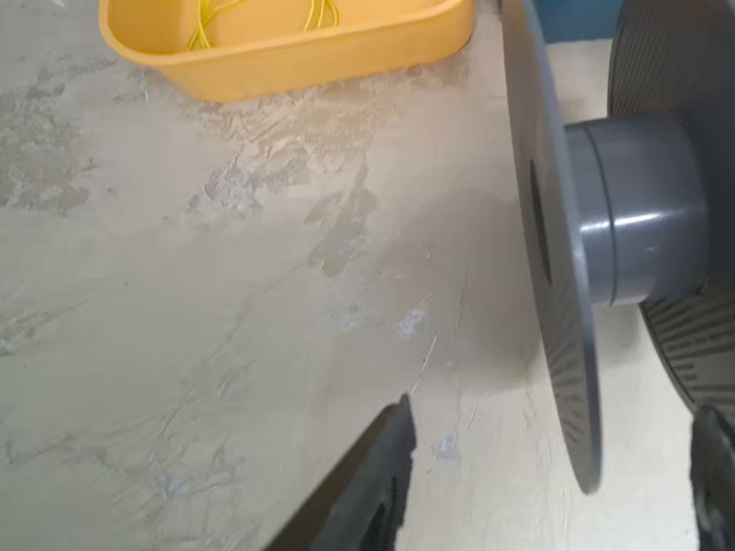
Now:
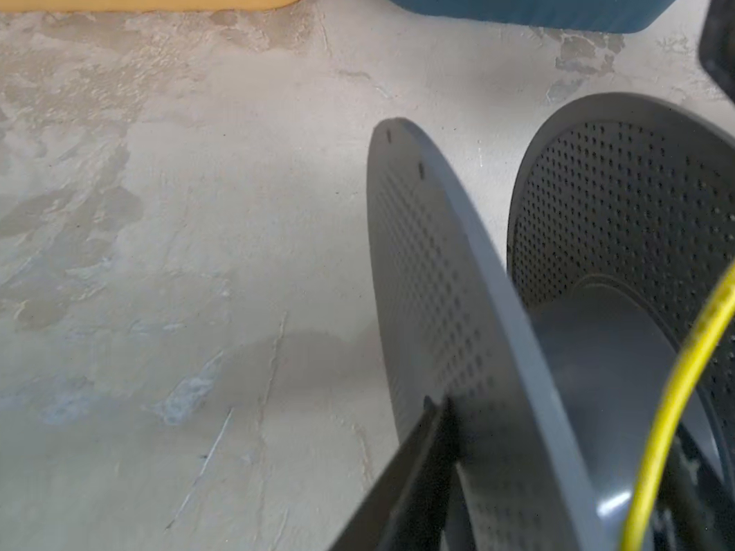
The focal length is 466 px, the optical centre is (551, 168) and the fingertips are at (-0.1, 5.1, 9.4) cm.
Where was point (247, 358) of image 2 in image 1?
[444, 298]
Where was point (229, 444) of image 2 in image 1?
[437, 353]
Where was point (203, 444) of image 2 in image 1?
[422, 352]
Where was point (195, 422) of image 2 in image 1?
[417, 337]
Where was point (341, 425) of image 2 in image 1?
[504, 349]
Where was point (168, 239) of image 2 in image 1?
[394, 221]
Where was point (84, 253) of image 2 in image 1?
[350, 231]
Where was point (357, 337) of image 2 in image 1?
[511, 286]
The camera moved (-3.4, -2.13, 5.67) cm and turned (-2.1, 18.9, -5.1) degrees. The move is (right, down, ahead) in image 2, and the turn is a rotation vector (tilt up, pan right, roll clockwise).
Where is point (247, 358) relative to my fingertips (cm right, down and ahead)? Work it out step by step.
In image 1: (444, 298)
Lens distortion: small
Corrected for the turn = (444, 298) rotated by (2.1, -18.9, 5.1) degrees = (251, 279)
Parallax in y = 279 - 358 = -79 px
Pixels from centre = 279 - 168 = 111 px
Depth = (focal length * move down - pixels from centre * move ahead) / parallax = (466 * (-2.13) - 111 * 5.67) / (-79) = (-992.58 - 629.37) / (-79) = -1621.95 / (-79) = 20.5 cm
Right of the camera ≈ -13.3 cm
Down from the camera ≈ 7.8 cm
Offset = (right, down, depth) - fingertips = (-13.3, 7.8, 20.5) - (-0.1, 5.1, 9.4) = (-13.2, 2.7, 11.1) cm
If I closed now, would that point be between the fingertips? no
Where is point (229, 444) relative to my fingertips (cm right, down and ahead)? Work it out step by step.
In image 1: (437, 353)
Lens distortion: small
Corrected for the turn = (437, 353) rotated by (2.1, -18.9, 5.1) degrees = (237, 341)
Parallax in y = 341 - 444 = -103 px
Pixels from centre = 341 - 168 = 173 px
Depth = (focal length * move down - pixels from centre * move ahead) / parallax = (466 * (-2.13) - 173 * 5.67) / (-103) = (-992.58 - 980.91) / (-103) = -1973.49 / (-103) = 19.2 cm
Right of the camera ≈ -13.3 cm
Down from the camera ≈ 10.7 cm
Offset = (right, down, depth) - fingertips = (-13.3, 10.7, 19.2) - (-0.1, 5.1, 9.4) = (-13.2, 5.6, 9.8) cm
If I closed now, would that point be between the fingertips? no
